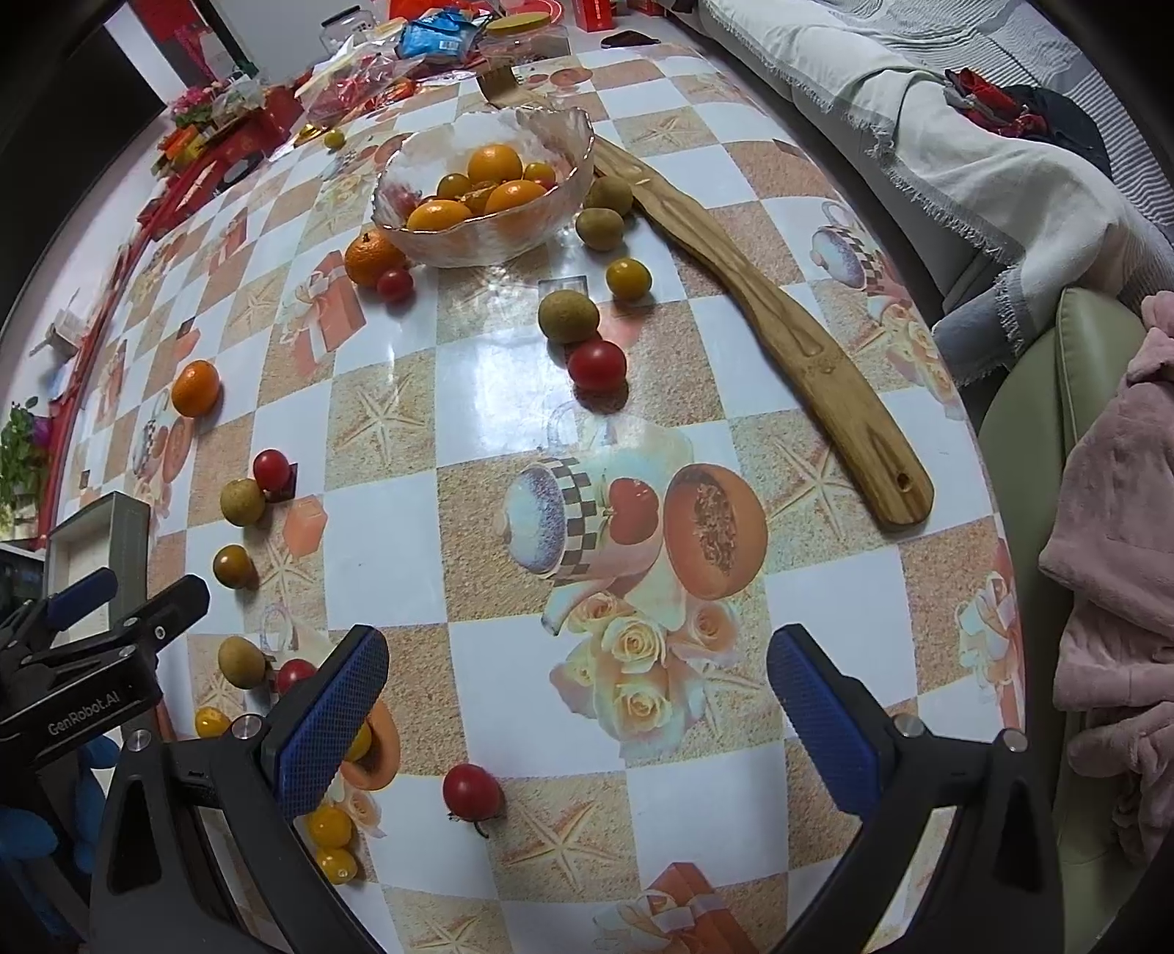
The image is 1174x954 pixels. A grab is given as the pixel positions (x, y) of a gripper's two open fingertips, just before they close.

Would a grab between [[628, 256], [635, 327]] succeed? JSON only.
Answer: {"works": true}

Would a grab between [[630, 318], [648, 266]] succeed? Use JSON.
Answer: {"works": true}

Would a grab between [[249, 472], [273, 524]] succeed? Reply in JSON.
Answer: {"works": true}

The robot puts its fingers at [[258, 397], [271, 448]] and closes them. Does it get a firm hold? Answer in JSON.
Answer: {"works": false, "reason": "misses"}

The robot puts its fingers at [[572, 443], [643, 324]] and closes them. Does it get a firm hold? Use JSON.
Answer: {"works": true}

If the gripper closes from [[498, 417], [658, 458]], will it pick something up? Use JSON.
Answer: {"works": false, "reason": "misses"}

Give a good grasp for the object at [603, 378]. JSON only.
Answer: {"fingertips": [[547, 383], [650, 366]]}

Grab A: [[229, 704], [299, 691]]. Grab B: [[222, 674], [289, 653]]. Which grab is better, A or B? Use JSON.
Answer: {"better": "B", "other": "slips"}

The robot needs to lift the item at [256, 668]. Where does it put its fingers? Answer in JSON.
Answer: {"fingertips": [[247, 614], [259, 710]]}

